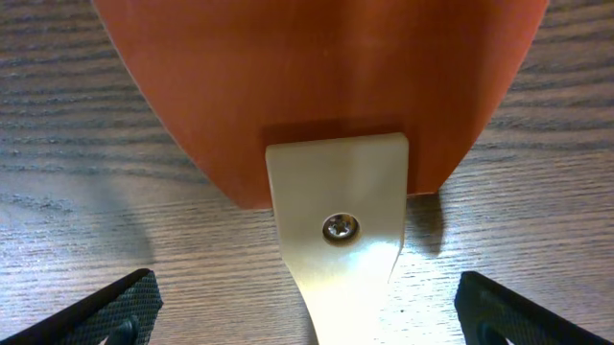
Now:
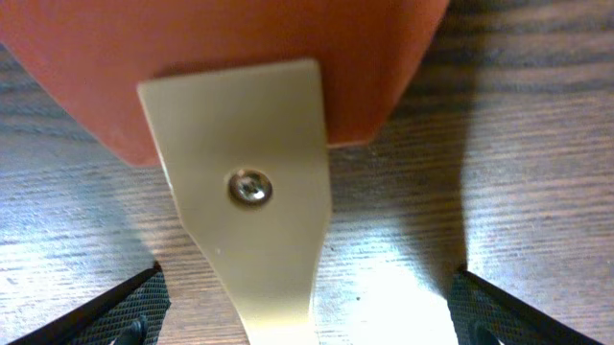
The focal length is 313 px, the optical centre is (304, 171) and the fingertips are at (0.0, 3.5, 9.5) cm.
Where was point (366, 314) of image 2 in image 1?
[406, 324]
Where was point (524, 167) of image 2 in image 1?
[544, 205]
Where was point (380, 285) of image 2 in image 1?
[421, 299]
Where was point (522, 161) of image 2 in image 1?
[543, 200]
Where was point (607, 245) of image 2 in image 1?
[607, 266]
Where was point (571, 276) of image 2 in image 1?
[577, 290]
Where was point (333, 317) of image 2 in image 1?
[380, 327]
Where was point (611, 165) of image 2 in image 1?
[611, 204]
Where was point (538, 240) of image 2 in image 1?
[552, 262]
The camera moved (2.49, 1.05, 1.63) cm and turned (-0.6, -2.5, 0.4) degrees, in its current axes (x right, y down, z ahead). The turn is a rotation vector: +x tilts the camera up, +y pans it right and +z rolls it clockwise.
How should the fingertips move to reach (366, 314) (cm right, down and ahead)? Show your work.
Same point in image 1: (406, 324)
Lens distortion: small
Corrected for the turn = (406, 324) rotated by (0.6, 2.5, -0.4) degrees = (422, 322)
Parallax in x = 422 - 366 = 56 px
Pixels from centre = 422 - 304 = 118 px
Depth = (focal length * move right - pixels from centre * move ahead) / parallax = (313 * 2.49 - 118 * 1.63) / 56 = (779.37 - 192.34) / 56 = 587.03 / 56 = 10.5 cm
Right of the camera = (x - centre x) * depth / focal length = (366 - 304) * 10.5 / 313 = 2.1 cm
Down from the camera = (y - centre y) * depth / focal length = (314 - 171) * 10.5 / 313 = 4.8 cm
Offset = (right, down, depth) - fingertips = (2.1, 4.8, 10.5) - (0.0, 3.5, 9.5) = (2.1, 1.3, 1.0) cm
Between the fingers? maybe
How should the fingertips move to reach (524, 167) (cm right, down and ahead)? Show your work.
Same point in image 1: (544, 205)
Lens distortion: small
Corrected for the turn = (544, 205) rotated by (0.6, 2.5, -0.4) degrees = (566, 201)
Parallax in x = 566 - 524 = 42 px
Pixels from centre = 566 - 304 = 262 px
Depth = (focal length * move right - pixels from centre * move ahead) / parallax = (313 * 2.49 - 262 * 1.63) / 42 = (779.37 - 427.06) / 42 = 352.31 / 42 = 8.4 cm
Right of the camera = (x - centre x) * depth / focal length = (524 - 304) * 8.4 / 313 = 5.9 cm
Down from the camera = (y - centre y) * depth / focal length = (167 - 171) * 8.4 / 313 = -0.1 cm
Offset = (right, down, depth) - fingertips = (5.9, -0.1, 8.4) - (0.0, 3.5, 9.5) = (5.9, -3.6, -1.1) cm
Between the fingers? no
